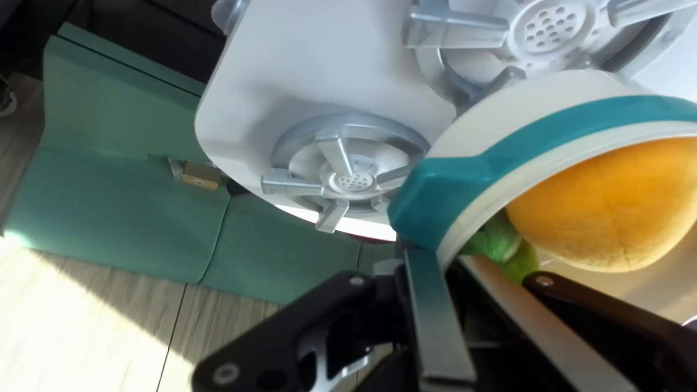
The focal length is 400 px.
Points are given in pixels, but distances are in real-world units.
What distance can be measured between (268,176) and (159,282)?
5.384 ft

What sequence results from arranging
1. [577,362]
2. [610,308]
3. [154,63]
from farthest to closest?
[154,63], [610,308], [577,362]

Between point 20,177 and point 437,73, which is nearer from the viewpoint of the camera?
point 437,73

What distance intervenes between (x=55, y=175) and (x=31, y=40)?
56.2 centimetres

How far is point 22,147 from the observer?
1644 millimetres

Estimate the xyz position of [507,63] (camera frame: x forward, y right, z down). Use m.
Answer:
(0.224, 0.088, -0.075)

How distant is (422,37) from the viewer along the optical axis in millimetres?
189

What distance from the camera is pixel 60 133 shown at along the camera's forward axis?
152.7cm

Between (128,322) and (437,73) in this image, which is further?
(128,322)

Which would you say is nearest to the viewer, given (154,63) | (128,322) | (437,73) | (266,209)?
(437,73)

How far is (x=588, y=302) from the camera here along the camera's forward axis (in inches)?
4.39

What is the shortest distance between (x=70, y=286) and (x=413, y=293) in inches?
72.98

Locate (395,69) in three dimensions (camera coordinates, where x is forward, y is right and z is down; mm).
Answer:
(237, 27, -77)

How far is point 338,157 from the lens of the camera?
0.277 meters

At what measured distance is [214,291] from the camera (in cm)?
180.6

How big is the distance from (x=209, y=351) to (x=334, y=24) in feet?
5.835

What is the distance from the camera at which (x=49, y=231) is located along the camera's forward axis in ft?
4.908

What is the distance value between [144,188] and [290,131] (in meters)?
1.632

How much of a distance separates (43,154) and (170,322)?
83.4 cm

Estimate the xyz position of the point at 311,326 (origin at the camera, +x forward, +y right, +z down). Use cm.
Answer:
(9.6, -0.9, 3.1)

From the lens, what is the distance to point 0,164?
5.202 ft

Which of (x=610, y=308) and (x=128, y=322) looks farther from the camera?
(x=128, y=322)

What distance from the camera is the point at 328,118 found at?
26.9cm
